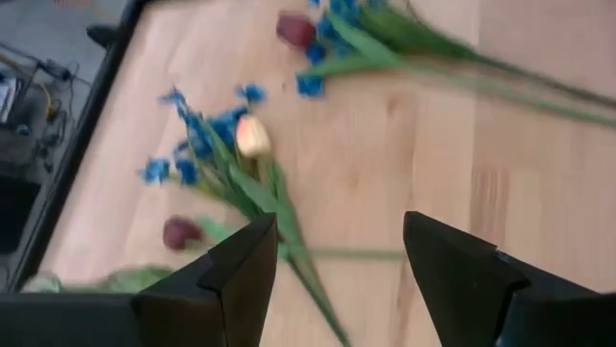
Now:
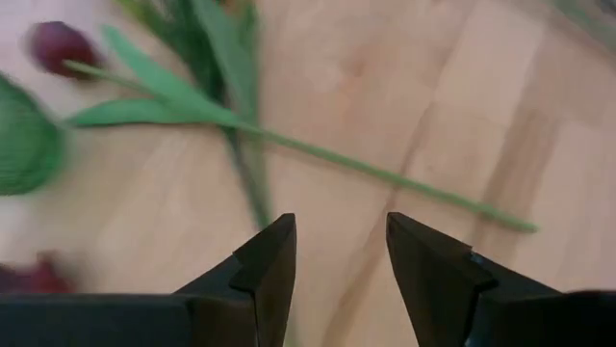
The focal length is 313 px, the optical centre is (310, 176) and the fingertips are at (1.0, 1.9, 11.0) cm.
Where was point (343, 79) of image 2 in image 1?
[347, 192]
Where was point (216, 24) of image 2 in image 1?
[256, 195]
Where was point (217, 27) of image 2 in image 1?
[256, 195]
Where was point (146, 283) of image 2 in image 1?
out of view
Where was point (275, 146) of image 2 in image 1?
[319, 260]
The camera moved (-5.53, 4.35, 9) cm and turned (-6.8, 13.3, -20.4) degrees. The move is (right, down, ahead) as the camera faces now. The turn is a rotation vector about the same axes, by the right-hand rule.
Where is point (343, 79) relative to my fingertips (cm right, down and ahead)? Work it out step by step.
Same point in image 1: (347, 192)
Lens distortion: small
Corrected for the turn = (347, 192) rotated by (6.8, -13.3, 20.4) degrees = (274, 154)
Parallax in y = 154 - 79 = 75 px
Pixels from centre = 154 - 176 = -22 px
Depth = (focal length · move down - pixels from centre · move ahead) / parallax = (313 · 4.35 - (-22) · 9) / 75 = (1361.55 - (-198)) / 75 = 1559.55 / 75 = 20.8 cm
Right of the camera = (x - centre x) · depth / focal length = (343 - 310) · 20.8 / 313 = 2.2 cm
Down from the camera = (y - centre y) · depth / focal length = (79 - 176) · 20.8 / 313 = -6.4 cm
From the fingertips = (right, down, depth) - fingertips = (2.2, -6.4, 20.8) - (1.0, 1.9, 11.0) = (1.2, -8.3, 9.8) cm
If I closed now, would that point be between the fingertips? no
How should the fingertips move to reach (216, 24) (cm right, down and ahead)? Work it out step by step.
Same point in image 1: (256, 195)
Lens distortion: small
Corrected for the turn = (256, 195) rotated by (6.8, -13.3, 20.4) degrees = (181, 123)
Parallax in y = 123 - 24 = 99 px
Pixels from centre = 123 - 176 = -53 px
Depth = (focal length · move down - pixels from centre · move ahead) / parallax = (313 · 4.35 - (-53) · 9) / 99 = (1361.55 - (-477)) / 99 = 1838.55 / 99 = 18.6 cm
Right of the camera = (x - centre x) · depth / focal length = (216 - 310) · 18.6 / 313 = -5.6 cm
Down from the camera = (y - centre y) · depth / focal length = (24 - 176) · 18.6 / 313 = -9.0 cm
From the fingertips = (right, down, depth) - fingertips = (-5.6, -9.0, 18.6) - (1.0, 1.9, 11.0) = (-6.6, -10.9, 7.6) cm
If I closed now, would that point be between the fingertips? no
